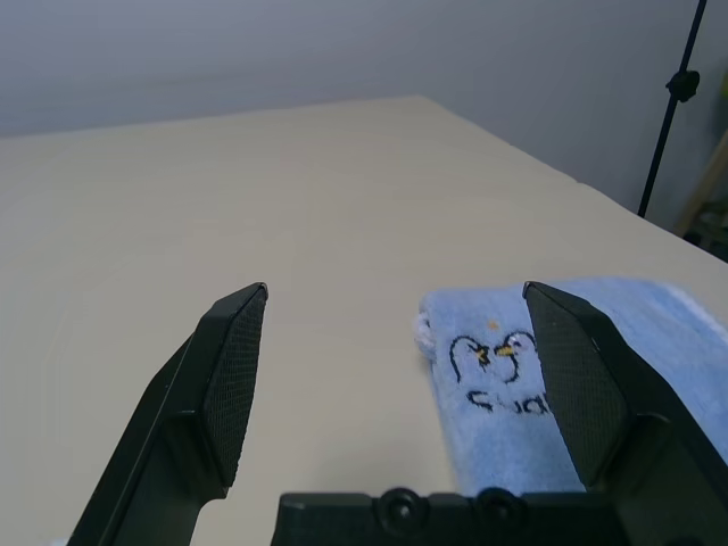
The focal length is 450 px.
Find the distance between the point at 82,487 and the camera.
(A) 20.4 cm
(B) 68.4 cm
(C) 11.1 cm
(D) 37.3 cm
(A) 20.4 cm
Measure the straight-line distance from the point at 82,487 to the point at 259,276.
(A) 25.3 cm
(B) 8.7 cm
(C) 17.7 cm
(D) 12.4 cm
(C) 17.7 cm
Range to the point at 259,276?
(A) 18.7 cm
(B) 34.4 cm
(B) 34.4 cm
